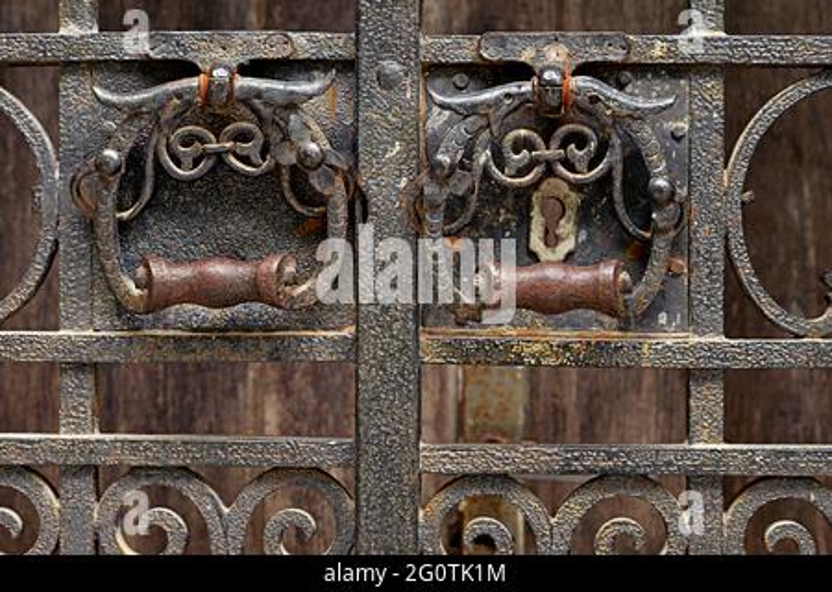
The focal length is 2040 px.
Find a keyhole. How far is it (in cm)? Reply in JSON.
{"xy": [551, 221], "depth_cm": 142.5}
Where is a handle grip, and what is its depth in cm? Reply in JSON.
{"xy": [217, 282], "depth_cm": 124.9}
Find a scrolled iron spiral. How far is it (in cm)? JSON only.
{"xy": [483, 522], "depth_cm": 126.4}
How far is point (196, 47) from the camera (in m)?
1.252
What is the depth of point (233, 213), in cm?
128.6
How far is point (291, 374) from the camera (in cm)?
150.6
